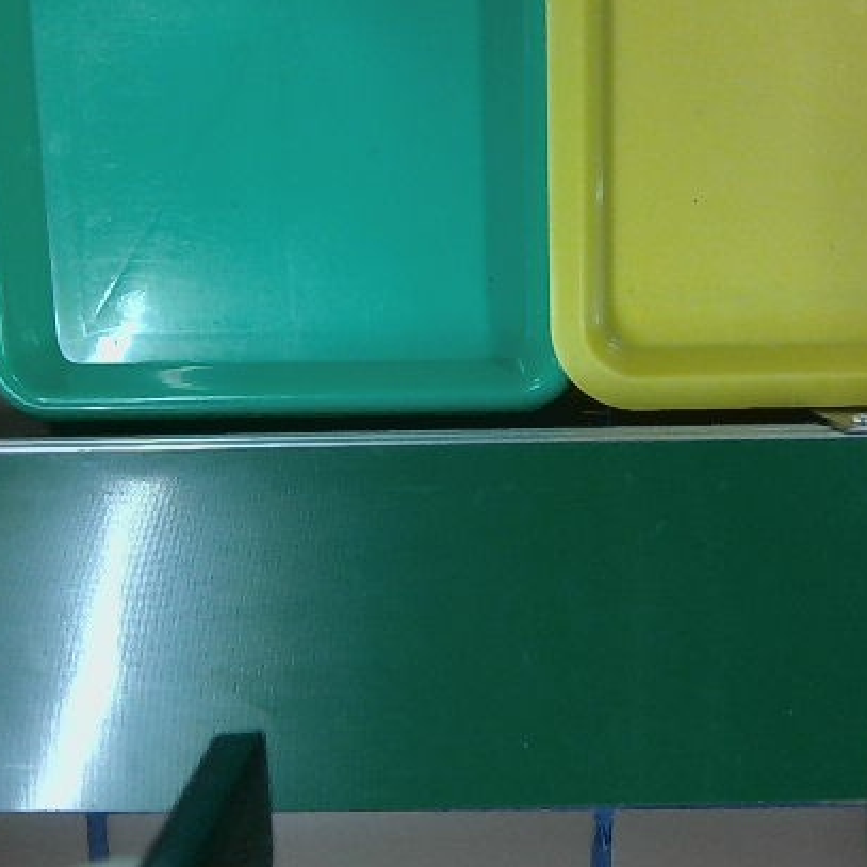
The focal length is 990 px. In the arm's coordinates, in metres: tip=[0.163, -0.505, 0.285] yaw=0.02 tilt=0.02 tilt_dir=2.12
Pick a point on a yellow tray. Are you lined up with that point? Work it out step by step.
Yellow tray: pixel (861, 109)
Where the gripper would land: (530, 491)
Error right in the image ≈ 0.146 m
Error up in the image ≈ 0.149 m
Image right, in the arm's axes = (cos(yaw), sin(yaw)) = (cos(0.02), sin(0.02)) = (1.000, 0.020)
Image up, in the arm's axes = (-sin(yaw), cos(yaw)) = (-0.020, 1.000)
Move = error right × image right + error up × image up = 0.146 × (1.000, 0.020) + 0.149 × (-0.020, 1.000) = (0.143, 0.152) m
Target = tip + move = (0.163, -0.505) + (0.143, 0.152) = (0.306, -0.353) m
Distance to move = √(0.143² + 0.152²) = 0.209 m
Lined up (within 0.02 m)? 0.209 ≥ 0.02, so no
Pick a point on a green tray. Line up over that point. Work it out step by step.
Green tray: pixel (256, 116)
Where the gripper would land: (530, 491)
Error right in the image ≈ -0.112 m
Error up in the image ≈ 0.154 m
Image right, in the arm's axes = (cos(yaw), sin(yaw)) = (cos(0.02), sin(0.02)) = (1.000, 0.020)
Image up, in the arm's axes = (-sin(yaw), cos(yaw)) = (-0.020, 1.000)
Move = error right × image right + error up × image up = -0.112 × (1.000, 0.020) + 0.154 × (-0.020, 1.000) = (-0.115, 0.152) m
Target = tip + move = (0.163, -0.505) + (-0.115, 0.152) = (0.048, -0.353) m
Distance to move = √((-0.115)² + 0.152²) = 0.191 m
Lined up before moving (within 0.02 m)? 0.191 ≥ 0.02, so no
